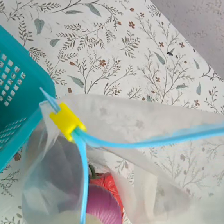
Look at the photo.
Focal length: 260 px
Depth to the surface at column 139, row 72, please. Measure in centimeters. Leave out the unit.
53.6
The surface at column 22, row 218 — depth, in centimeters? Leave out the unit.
35.1
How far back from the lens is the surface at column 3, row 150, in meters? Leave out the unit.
0.265
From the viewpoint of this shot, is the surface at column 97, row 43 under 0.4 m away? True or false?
False
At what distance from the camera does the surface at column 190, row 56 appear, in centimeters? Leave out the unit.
63.1
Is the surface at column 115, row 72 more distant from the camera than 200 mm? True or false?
True
